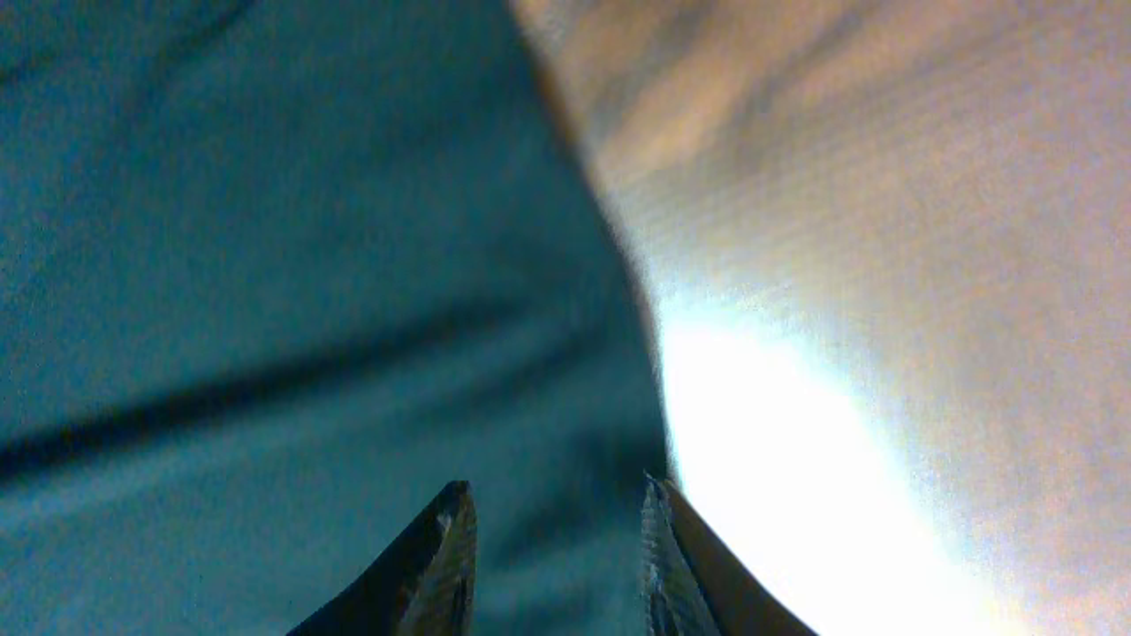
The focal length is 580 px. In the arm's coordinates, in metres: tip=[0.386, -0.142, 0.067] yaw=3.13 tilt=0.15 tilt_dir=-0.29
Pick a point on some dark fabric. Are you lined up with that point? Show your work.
Dark fabric: pixel (320, 325)
Where the gripper would land: (601, 335)
Offset right in the image ≈ -0.088 m
Offset up in the image ≈ -0.003 m
Image right, in the arm's axes = (cos(yaw), sin(yaw)) = (cos(3.13), sin(3.13)) = (-1.000, 0.012)
Image up, in the arm's axes = (-sin(yaw), cos(yaw)) = (-0.012, -1.000)
Move = offset right × image right + offset up × image up = -0.088 × (-1.000, 0.012) + (-0.003) × (-0.012, -1.000) = (0.088, 0.002) m
New position = tip + move = (0.386, -0.142) + (0.088, 0.002) = (0.474, -0.140) m
Length of the move = √(0.088² + 0.002²) = 0.088 m
Lined up (within 0.02 m)? 0.088 ≥ 0.02, so no
